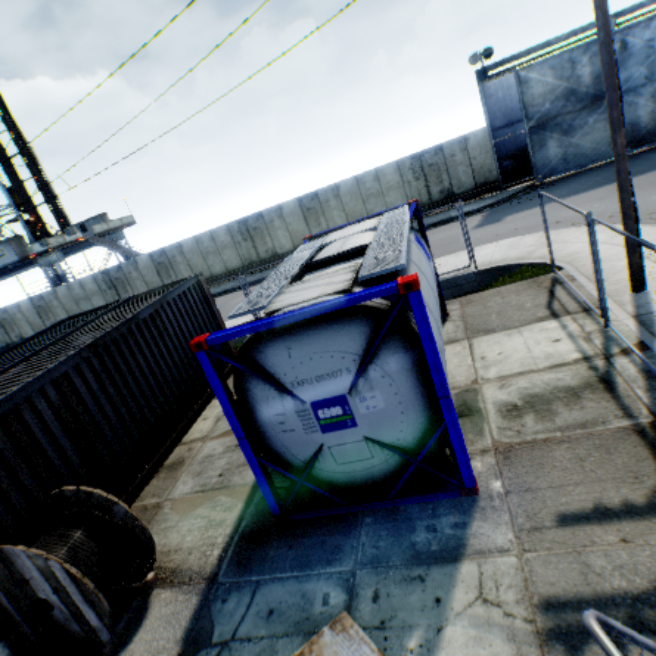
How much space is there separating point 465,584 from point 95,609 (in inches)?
167

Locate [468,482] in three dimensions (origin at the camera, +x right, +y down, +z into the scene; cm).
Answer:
(180, 201, 608)

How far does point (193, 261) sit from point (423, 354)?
27.7 m

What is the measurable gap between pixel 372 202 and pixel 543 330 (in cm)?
1967

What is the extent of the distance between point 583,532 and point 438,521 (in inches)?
62.7

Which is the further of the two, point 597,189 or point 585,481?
point 597,189

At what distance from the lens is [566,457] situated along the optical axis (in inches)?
245

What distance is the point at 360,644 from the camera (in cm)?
470

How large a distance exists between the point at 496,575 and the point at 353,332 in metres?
3.06

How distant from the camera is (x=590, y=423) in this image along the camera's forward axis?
6691 mm

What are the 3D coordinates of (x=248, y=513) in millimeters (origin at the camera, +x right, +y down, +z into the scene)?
(-1271, 2957, 7316)

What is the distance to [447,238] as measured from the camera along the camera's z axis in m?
21.4

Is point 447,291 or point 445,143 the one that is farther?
point 445,143

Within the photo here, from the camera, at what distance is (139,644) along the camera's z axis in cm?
559

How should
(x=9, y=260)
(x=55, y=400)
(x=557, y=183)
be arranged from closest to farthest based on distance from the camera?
1. (x=55, y=400)
2. (x=557, y=183)
3. (x=9, y=260)

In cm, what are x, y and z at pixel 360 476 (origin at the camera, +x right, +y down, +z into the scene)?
(44, 208, 649)

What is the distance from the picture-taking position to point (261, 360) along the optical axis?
611cm

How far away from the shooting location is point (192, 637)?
5.44 metres

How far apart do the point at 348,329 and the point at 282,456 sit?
2192 millimetres

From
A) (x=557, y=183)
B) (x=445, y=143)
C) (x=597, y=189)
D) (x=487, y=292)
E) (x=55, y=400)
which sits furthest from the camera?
(x=445, y=143)

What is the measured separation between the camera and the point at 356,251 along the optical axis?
8.49 meters

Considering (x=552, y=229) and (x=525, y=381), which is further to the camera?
(x=552, y=229)

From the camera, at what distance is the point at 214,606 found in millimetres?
5777
